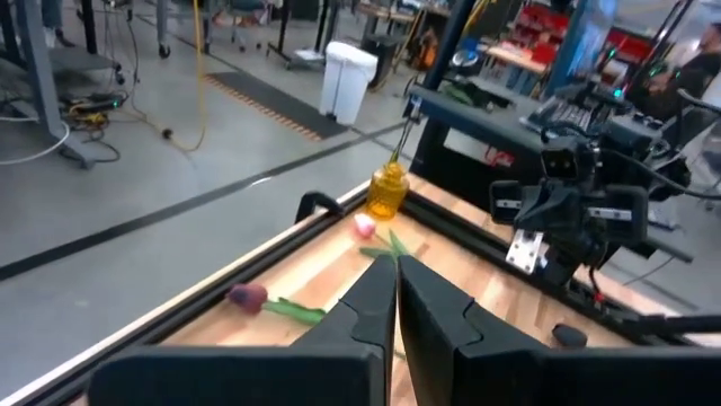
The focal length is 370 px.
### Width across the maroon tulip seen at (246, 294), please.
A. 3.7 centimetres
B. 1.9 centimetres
A

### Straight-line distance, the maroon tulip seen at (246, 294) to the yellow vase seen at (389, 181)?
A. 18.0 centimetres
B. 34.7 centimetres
B

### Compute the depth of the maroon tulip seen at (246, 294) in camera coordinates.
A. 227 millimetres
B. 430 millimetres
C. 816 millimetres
B

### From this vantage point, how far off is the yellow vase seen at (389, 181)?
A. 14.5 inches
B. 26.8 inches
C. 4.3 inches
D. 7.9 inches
B

